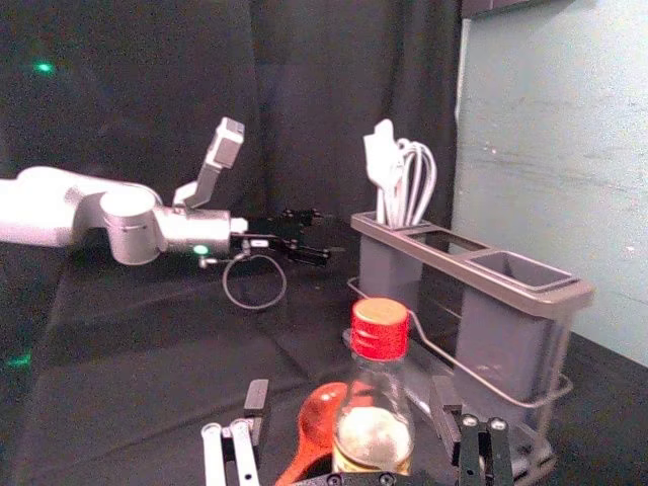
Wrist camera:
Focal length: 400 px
Q: What's the as-the-crow-flies distance from point (482, 110) to point (427, 285)?
1: 98.7cm
2: 50.9cm
A: 2: 50.9cm
Q: For this image, determine the depth of point (39, 206).
1: 45.5cm
2: 22.3cm
A: 1: 45.5cm
Q: How far off is point (401, 404) from point (39, 206)?
1: 85.4cm
2: 45.6cm
A: 2: 45.6cm
